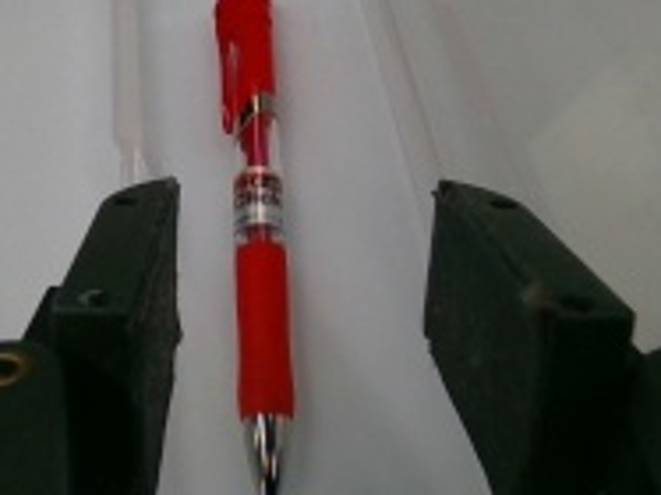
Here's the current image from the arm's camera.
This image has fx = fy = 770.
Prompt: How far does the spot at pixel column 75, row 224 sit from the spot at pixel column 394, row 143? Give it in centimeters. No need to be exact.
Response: 8 centimeters.

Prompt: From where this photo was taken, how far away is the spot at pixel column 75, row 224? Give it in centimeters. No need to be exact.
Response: 19 centimeters.

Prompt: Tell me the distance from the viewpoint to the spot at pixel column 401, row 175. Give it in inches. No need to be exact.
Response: 8 inches.

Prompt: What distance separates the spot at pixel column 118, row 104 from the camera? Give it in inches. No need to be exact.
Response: 8 inches.

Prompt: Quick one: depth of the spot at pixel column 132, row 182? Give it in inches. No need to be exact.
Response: 8 inches.

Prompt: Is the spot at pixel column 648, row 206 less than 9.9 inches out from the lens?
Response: Yes.

